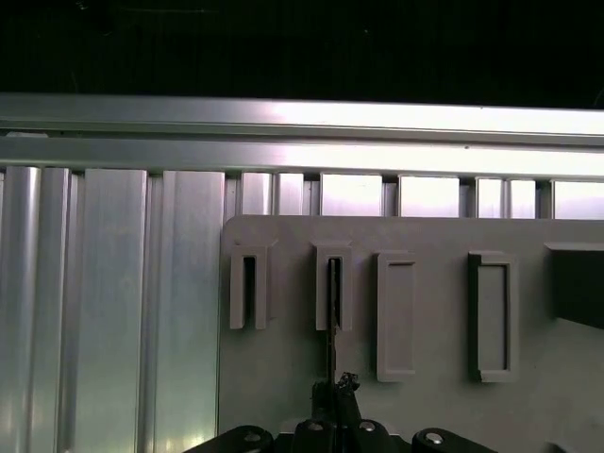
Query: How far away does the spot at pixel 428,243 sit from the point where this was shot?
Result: Roughly 18 cm.
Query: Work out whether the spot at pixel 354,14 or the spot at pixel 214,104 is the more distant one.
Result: The spot at pixel 354,14.
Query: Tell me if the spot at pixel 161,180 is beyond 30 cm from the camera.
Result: No.
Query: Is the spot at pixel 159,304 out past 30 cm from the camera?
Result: No.
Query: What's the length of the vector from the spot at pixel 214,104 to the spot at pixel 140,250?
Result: Roughly 8 cm.
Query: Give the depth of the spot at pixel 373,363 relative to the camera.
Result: Roughly 18 cm.
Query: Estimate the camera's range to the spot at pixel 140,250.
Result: Roughly 18 cm.
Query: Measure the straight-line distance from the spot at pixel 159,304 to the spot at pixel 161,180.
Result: Roughly 6 cm.
